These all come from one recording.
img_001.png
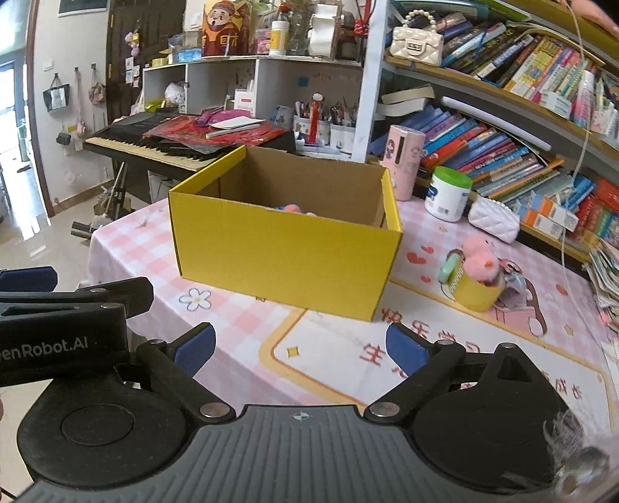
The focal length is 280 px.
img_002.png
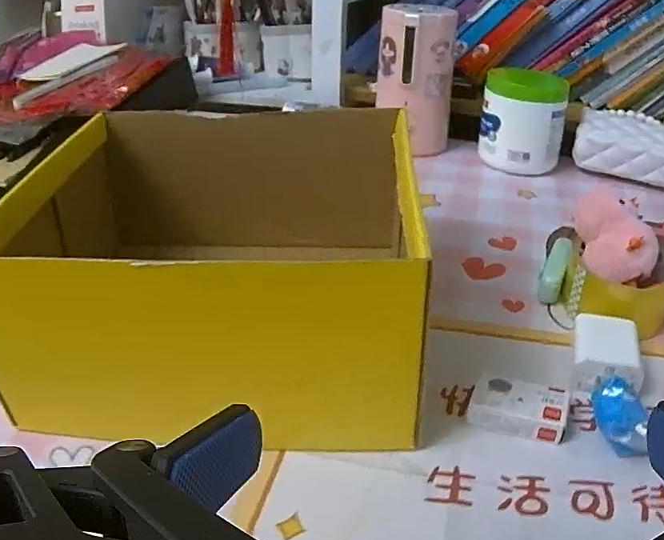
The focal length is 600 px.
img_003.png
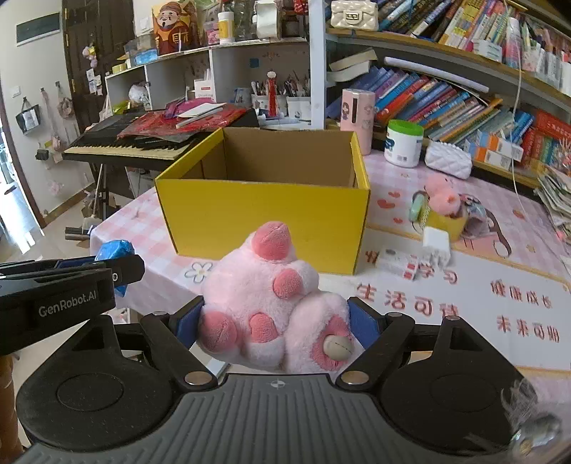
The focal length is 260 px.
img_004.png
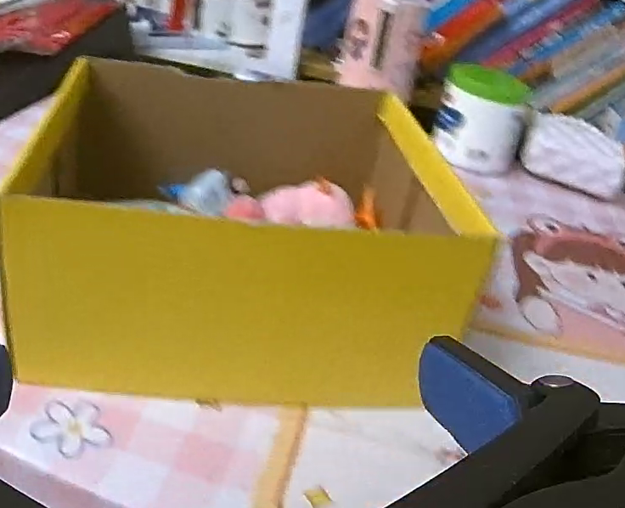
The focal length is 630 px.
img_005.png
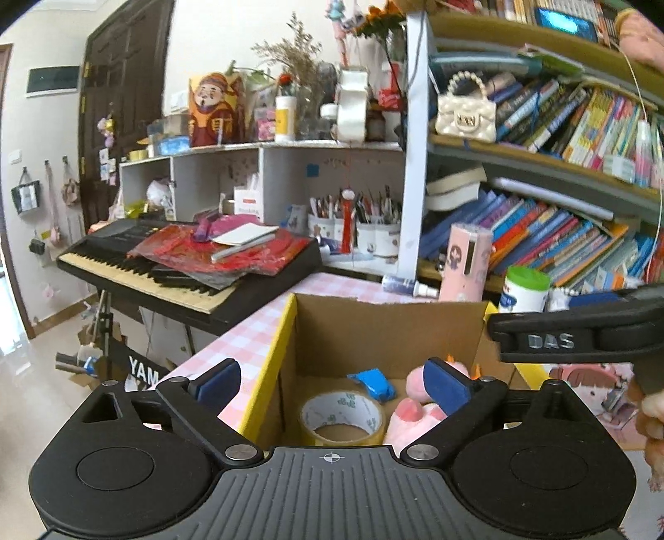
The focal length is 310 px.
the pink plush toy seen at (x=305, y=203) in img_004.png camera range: 17.5 in
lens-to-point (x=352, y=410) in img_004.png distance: 13.8 in
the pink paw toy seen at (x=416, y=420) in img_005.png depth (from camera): 9.1 in
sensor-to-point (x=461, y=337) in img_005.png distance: 13.9 in
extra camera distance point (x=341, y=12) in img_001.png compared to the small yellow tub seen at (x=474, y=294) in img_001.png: 7.8 in
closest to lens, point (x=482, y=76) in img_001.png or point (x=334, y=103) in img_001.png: point (x=482, y=76) in img_001.png
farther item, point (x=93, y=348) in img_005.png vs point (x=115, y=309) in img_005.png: point (x=115, y=309) in img_005.png
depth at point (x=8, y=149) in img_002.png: 25.4 in
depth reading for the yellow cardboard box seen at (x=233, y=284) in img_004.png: 11.4 in
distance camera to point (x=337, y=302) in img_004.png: 12.0 in
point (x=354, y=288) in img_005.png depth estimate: 25.6 in
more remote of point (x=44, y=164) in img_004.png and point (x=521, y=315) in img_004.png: point (x=521, y=315) in img_004.png
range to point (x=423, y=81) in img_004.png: 31.1 in
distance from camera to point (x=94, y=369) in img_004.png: 12.2 in
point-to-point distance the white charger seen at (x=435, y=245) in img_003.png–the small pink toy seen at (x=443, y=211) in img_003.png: 3.0 in
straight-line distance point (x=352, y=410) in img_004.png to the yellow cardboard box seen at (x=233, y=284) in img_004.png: 4.5 in
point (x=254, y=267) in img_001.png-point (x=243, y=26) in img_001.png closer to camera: point (x=254, y=267) in img_001.png
